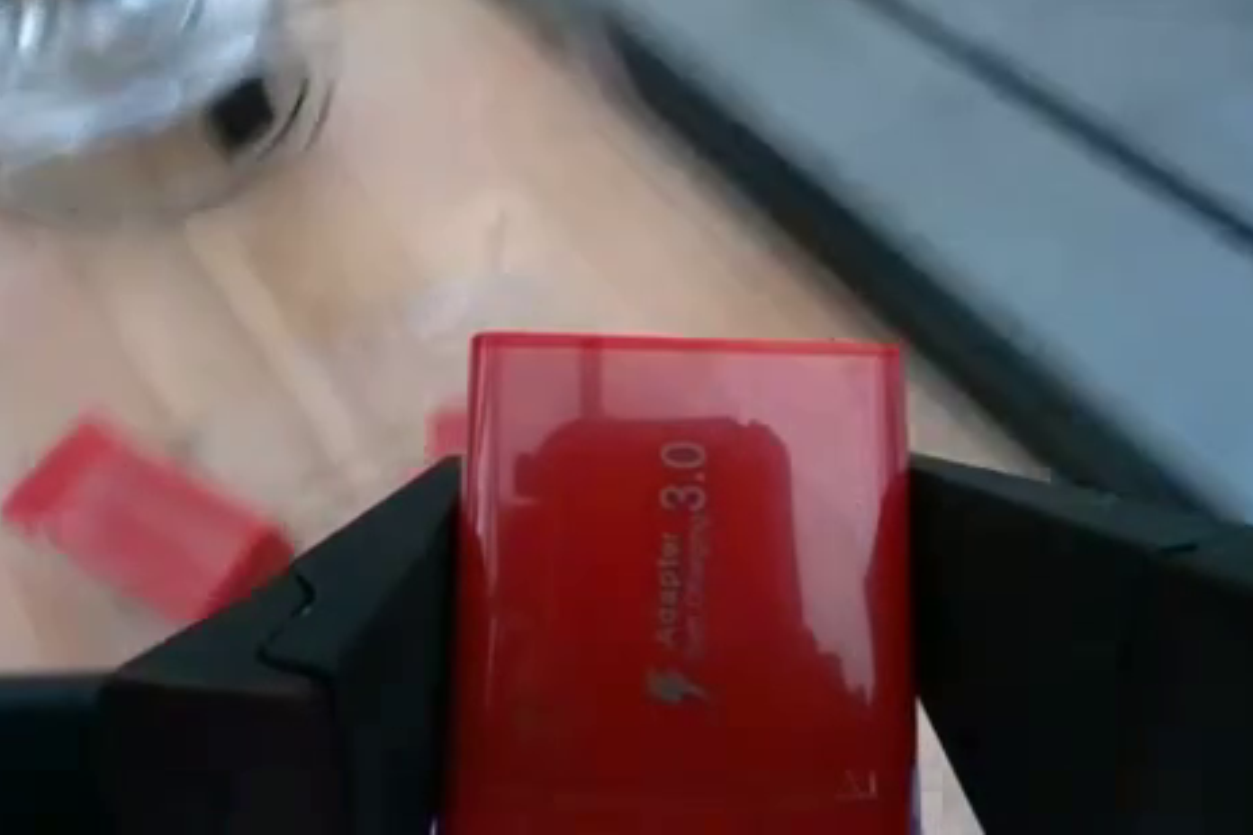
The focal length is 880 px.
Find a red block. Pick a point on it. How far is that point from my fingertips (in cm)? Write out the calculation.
Where the fingertips would meet: at (678, 497), depth ≈ 10.9 cm
Red block: at (149, 528), depth ≈ 19.0 cm
Ahead = object depth - fingertip depth = 19.0 - 10.9 = 8.1 cm
Right of the fingertips ≈ -10.6 cm
Down from the fingertips ≈ 2.1 cm
Distance = √(ahead² + right² + down²) = √(8.1² + (-10.6)² + 2.1²) = 13.5 cm
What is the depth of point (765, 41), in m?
1.773
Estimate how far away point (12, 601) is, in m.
0.228
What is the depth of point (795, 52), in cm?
175.6
